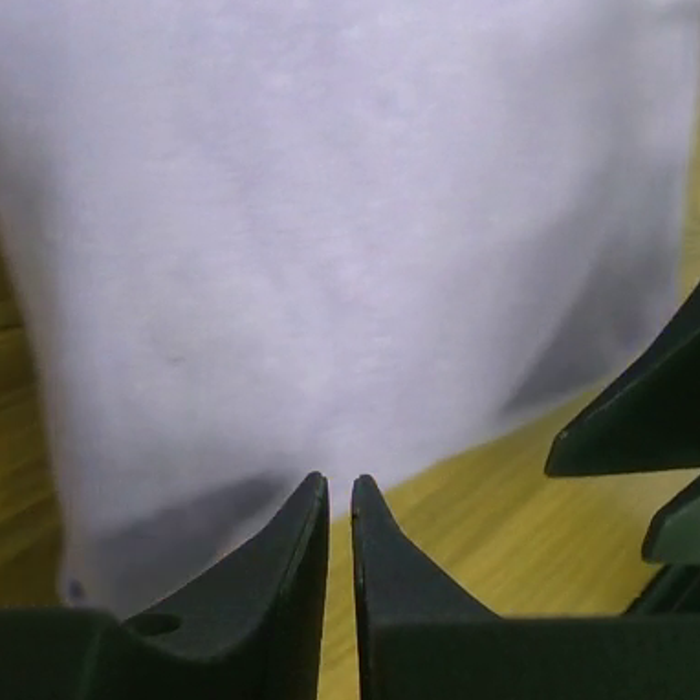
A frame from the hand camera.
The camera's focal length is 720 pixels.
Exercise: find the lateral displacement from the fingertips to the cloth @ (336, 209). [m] left by 0.001 m
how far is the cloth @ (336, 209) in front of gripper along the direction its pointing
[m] 0.062 m
